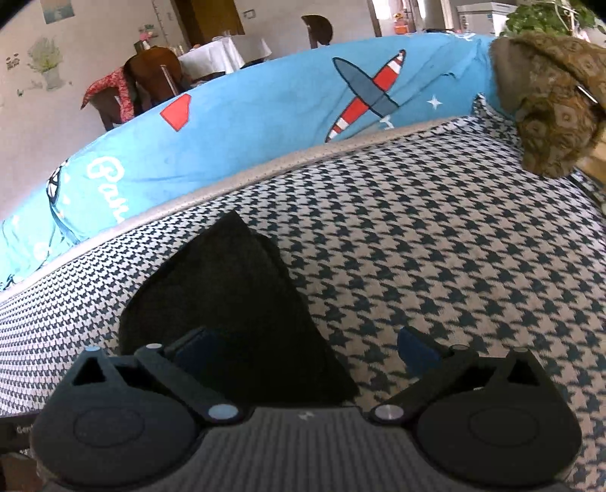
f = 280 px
**How far off is the spot at pixel (379, 52) from whoever took this picture in meters?**
about 0.343 m

**Give me the depth of the red-and-white striped aeroplane @ (365, 96). Answer in meters.**
about 0.375 m

**Is the white cloth @ (224, 52) further back in the scene than the blue cover stand wooden chairs @ (151, 77)? Yes or no?**
yes

**Can you tell how far the spot at pixel (296, 338) is from the camera in meters?**
about 0.164 m

**What's the z-distance of the spot at pixel (316, 186) from the camera in meters?**
about 0.342 m

